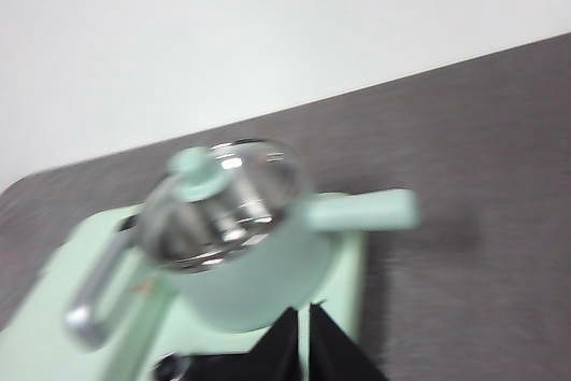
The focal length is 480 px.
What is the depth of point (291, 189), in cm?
37.3
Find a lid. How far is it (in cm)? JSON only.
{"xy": [226, 194], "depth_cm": 40.2}
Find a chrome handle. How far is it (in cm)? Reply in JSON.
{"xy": [83, 323], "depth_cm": 39.6}
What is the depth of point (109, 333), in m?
0.411
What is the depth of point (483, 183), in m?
0.514
